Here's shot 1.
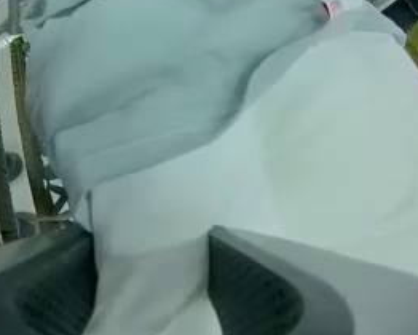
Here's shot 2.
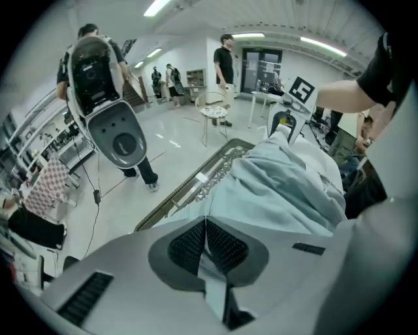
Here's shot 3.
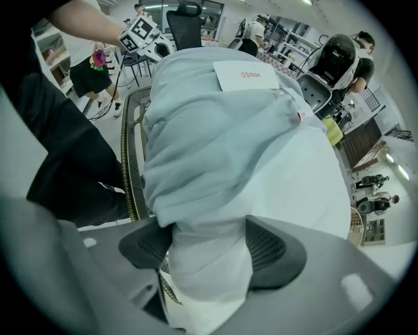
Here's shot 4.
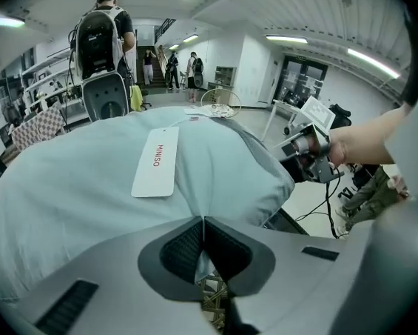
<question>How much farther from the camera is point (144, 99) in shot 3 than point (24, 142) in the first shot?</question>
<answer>0.045 m</answer>
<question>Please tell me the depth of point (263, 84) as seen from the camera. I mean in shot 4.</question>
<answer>3.459 m</answer>
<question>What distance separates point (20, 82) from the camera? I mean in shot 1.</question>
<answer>0.212 m</answer>
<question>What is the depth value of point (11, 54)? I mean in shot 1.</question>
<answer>0.209 m</answer>
